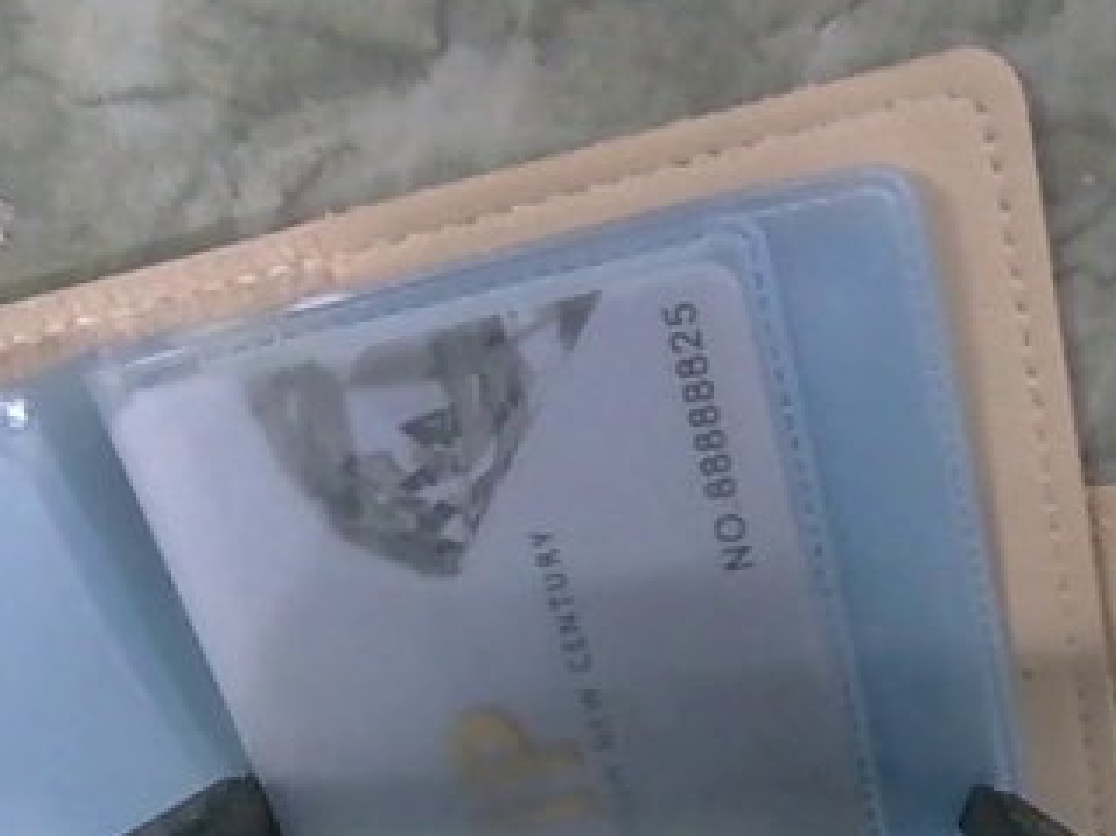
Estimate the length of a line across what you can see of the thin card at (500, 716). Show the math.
Real size ≈ 5.7 cm
Edges: (263, 777), (833, 632)
Size in the image = √((833 − 263)² + (777 − 632)²) = 588 px
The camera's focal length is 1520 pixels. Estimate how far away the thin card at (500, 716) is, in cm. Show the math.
Distance = focal length × real size ÷ size in the image = 1520 × 5.7 ÷ 588 = 14.7 cm
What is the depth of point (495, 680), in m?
0.145
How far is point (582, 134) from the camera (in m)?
0.126
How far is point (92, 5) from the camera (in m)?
0.120
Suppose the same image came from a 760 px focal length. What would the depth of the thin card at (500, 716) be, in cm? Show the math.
Distance = focal length × real size ÷ size in the image = 760 × 5.7 ÷ 588 = 7.4 cm
